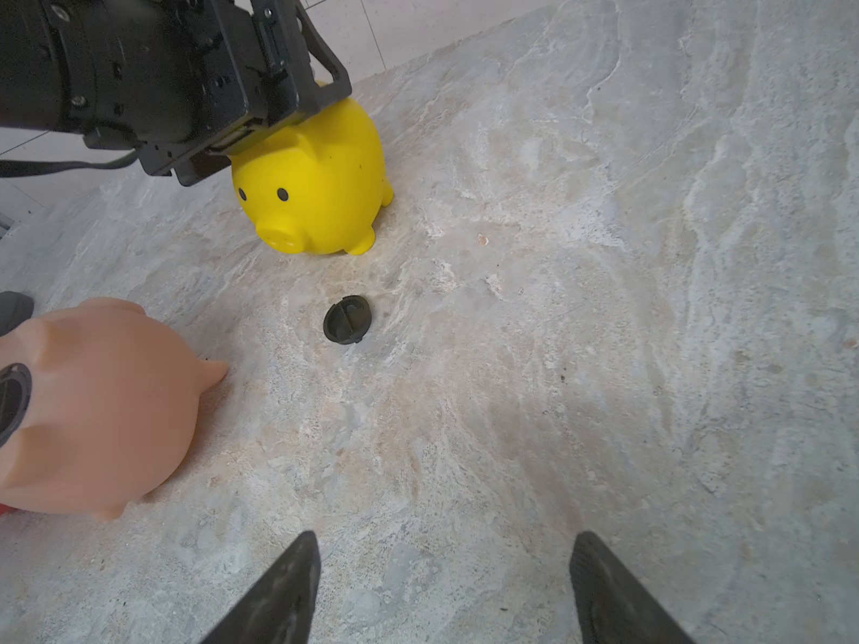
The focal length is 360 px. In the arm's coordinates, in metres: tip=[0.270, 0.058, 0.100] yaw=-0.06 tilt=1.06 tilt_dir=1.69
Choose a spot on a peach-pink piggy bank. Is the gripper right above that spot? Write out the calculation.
Peach-pink piggy bank: at (86, 401)
Where the gripper would land: (505, 566)
Error right in the picture ≈ -0.196 m
Error up in the picture ≈ 0.066 m
Picture right, in the arm's axes = (cos(yaw), sin(yaw)) = (cos(-0.06), sin(-0.06)) = (0.998, -0.060)
Picture up, in the arm's axes = (-sin(yaw), cos(yaw)) = (0.060, 0.998)
Move = error right × picture right + error up × picture up = -0.196 × (0.998, -0.060) + 0.066 × (0.060, 0.998) = (-0.192, 0.078) m
Target = tip + move = (0.270, 0.058) + (-0.192, 0.078) = (0.078, 0.136) m
Distance to move = √((-0.192)² + 0.078²) = 0.207 m
Lined up (within 0.02 m)? 0.207 ≥ 0.02, so no
